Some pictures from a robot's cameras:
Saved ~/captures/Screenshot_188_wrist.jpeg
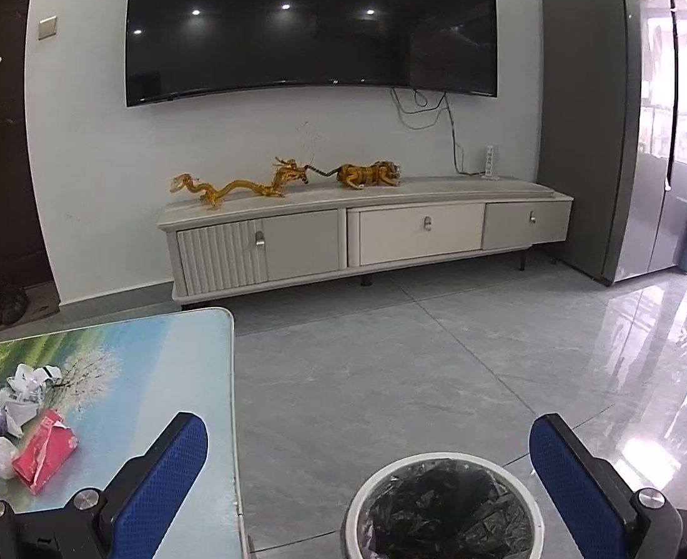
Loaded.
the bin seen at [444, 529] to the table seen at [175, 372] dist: 1.4 feet.
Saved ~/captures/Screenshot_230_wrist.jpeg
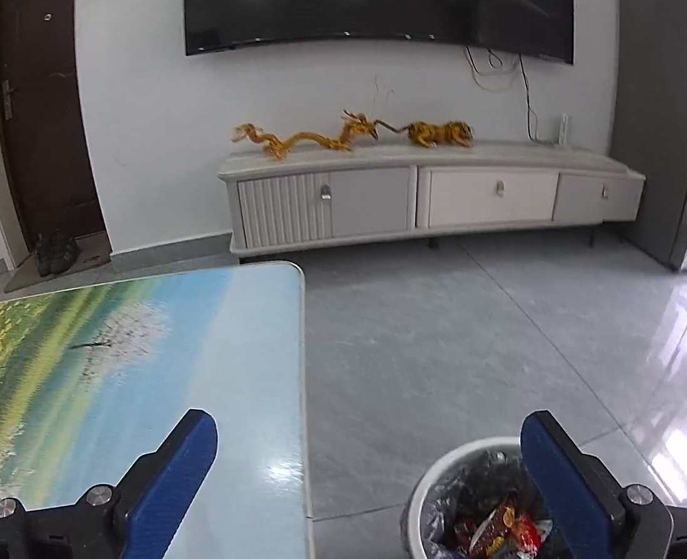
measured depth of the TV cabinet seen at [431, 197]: 4.2 feet.
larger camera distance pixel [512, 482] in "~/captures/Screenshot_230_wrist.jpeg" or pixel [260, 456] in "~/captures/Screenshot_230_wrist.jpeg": Pixel [512, 482] in "~/captures/Screenshot_230_wrist.jpeg".
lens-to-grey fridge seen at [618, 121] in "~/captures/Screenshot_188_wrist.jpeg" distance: 4.3 feet.
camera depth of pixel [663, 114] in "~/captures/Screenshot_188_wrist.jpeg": 4.1 feet.
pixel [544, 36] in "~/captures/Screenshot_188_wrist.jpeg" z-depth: 5.1 feet.
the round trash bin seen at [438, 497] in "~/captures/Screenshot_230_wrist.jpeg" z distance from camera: 1.3 feet.
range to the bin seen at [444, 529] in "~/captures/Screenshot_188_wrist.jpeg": 1.6 feet.
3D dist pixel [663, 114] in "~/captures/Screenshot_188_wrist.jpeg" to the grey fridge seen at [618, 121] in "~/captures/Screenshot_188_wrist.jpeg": 1.0 feet.
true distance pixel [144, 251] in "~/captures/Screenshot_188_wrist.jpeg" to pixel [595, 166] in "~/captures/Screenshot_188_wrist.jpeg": 6.7 feet.
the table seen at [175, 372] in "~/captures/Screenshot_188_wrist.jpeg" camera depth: 1.2 feet.
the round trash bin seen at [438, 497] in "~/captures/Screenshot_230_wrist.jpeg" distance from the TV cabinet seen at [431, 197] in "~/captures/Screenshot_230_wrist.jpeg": 3.5 feet.
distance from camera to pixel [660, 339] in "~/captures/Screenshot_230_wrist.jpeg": 3.1 feet.
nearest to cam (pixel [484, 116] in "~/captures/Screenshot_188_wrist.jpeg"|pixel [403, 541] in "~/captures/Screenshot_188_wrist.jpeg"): Pixel [403, 541] in "~/captures/Screenshot_188_wrist.jpeg".
